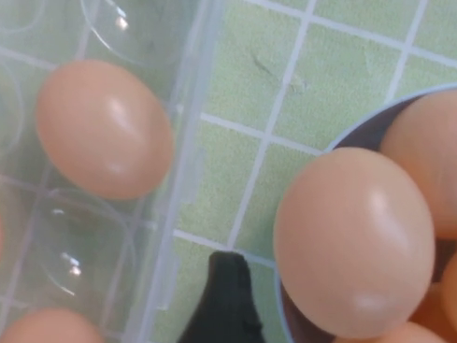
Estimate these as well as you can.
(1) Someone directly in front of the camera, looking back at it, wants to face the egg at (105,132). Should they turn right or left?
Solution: Right
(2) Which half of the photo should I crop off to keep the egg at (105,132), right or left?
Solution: Right
